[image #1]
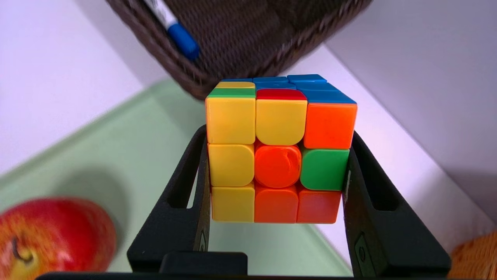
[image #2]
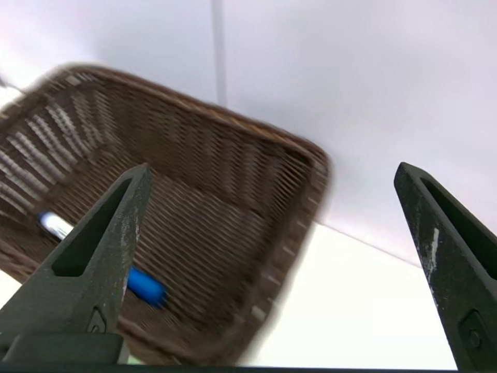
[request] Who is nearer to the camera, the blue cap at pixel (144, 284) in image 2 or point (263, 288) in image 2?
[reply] point (263, 288) in image 2
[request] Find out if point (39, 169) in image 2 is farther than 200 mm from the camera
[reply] yes
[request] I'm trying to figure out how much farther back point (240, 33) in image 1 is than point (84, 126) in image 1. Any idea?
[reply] approximately 43 mm
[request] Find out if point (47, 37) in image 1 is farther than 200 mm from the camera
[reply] yes
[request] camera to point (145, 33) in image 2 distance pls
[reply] approximately 292 mm
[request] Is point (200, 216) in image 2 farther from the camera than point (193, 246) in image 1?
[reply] yes
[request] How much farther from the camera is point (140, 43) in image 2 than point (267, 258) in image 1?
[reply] 67 mm
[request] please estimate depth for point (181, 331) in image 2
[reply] approximately 272 mm
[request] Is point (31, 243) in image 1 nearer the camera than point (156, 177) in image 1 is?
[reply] yes
